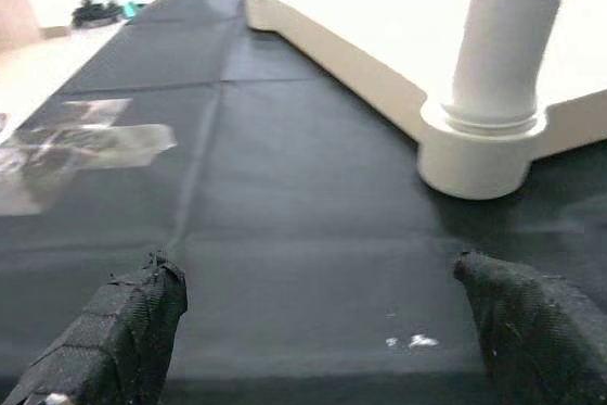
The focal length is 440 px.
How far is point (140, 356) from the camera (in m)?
0.075
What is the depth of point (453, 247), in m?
0.195
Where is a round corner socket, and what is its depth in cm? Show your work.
Location: (478, 163)
Edges: (420, 147), (532, 157)
Apparent size = sqrt((532 - 420)^2 + (157 - 147)^2) = 112 px
Real size: about 5.4 cm
Distance = focal length * real size / apparent size = 440 * 5.4 / 112 = 21.2 cm
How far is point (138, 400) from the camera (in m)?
0.075
